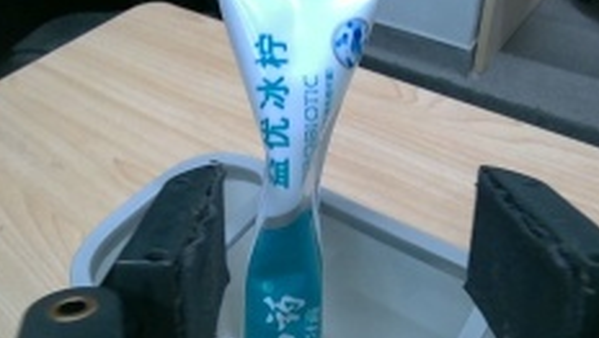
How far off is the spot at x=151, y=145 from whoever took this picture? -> Roughly 39 centimetres.
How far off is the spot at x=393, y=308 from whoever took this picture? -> Roughly 19 centimetres.
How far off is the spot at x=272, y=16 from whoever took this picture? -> Roughly 14 centimetres.
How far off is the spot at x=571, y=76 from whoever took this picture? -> Roughly 146 centimetres.
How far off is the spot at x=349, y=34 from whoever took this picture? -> Roughly 14 centimetres.
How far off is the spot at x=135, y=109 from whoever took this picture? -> Roughly 42 centimetres.
